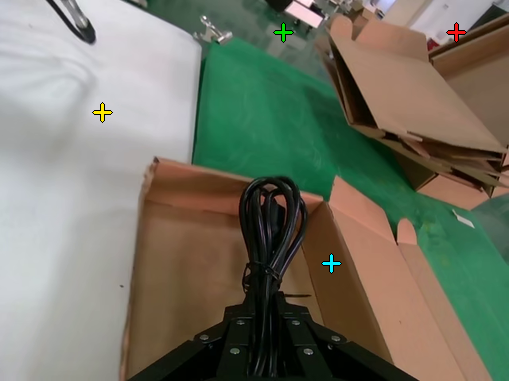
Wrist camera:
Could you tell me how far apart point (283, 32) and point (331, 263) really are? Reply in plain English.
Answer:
Between point (283, 32) and point (331, 263), the distance is 3850 mm.
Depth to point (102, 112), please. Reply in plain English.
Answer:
Measured from the camera, point (102, 112) is 349 mm away.
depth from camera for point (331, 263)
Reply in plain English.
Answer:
Measured from the camera, point (331, 263) is 300 mm away.
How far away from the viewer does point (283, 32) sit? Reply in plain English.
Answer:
The z-distance from the camera to point (283, 32) is 3617 mm.
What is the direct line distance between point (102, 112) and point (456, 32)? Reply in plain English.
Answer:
The estimated distance from point (456, 32) to point (102, 112) is 7255 mm.
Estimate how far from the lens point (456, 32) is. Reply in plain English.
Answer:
In this image, the depth of point (456, 32) is roughly 5737 mm.
